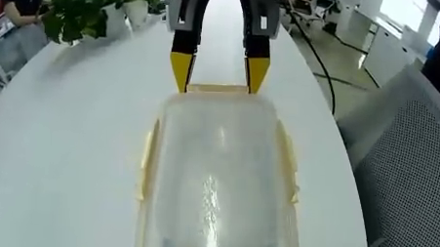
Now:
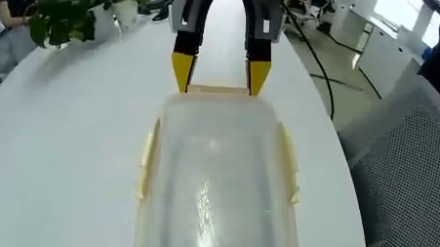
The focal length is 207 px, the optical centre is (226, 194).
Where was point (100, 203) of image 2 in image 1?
[115, 183]
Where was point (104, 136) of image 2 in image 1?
[119, 124]
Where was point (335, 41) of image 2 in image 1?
[341, 41]
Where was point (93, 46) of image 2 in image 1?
[104, 43]
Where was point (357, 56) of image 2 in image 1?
[363, 56]
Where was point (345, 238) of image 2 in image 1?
[344, 219]
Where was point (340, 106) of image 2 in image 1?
[345, 106]
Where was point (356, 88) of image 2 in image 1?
[361, 88]
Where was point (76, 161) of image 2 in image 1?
[91, 146]
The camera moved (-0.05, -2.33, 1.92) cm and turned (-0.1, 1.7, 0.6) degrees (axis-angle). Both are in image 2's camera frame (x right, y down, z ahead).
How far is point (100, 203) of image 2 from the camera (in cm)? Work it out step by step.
Same point in image 1: (115, 183)
Lens distortion: too large to triangulate
Depth by eye ≈ 20.8 cm
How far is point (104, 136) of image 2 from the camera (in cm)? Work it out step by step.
Same point in image 1: (119, 124)
Lens distortion: too large to triangulate
Depth by eye ≈ 24.8 cm
